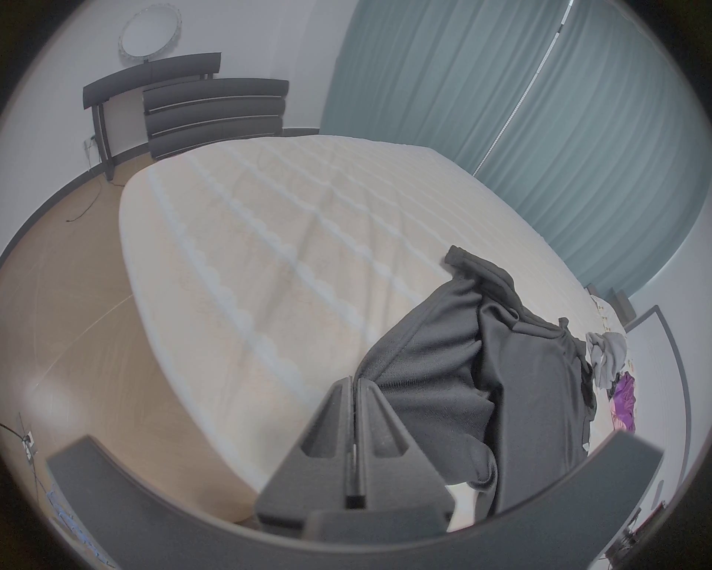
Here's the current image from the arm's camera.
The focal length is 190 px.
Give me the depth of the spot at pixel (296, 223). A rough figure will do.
0.22m
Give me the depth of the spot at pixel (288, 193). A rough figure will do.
0.25m
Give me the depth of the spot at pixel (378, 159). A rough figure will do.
0.48m
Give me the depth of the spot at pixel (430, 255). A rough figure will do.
0.27m
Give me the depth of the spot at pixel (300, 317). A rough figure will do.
0.16m
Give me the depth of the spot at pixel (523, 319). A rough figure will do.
0.22m
